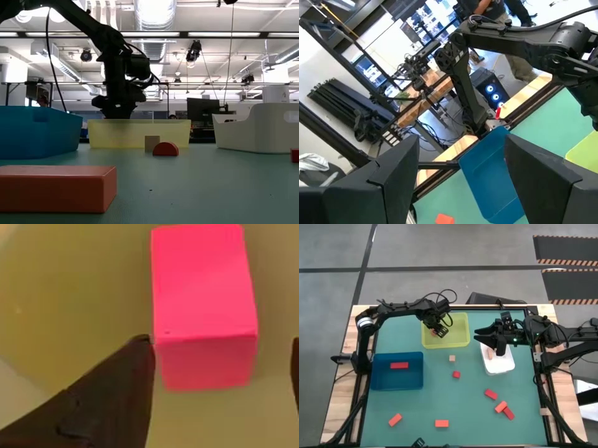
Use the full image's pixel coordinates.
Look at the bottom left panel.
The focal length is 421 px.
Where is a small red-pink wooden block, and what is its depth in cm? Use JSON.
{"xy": [204, 303], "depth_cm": 11.6}
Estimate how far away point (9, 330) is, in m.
0.15
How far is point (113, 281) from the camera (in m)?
0.14
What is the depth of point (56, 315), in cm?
14.5
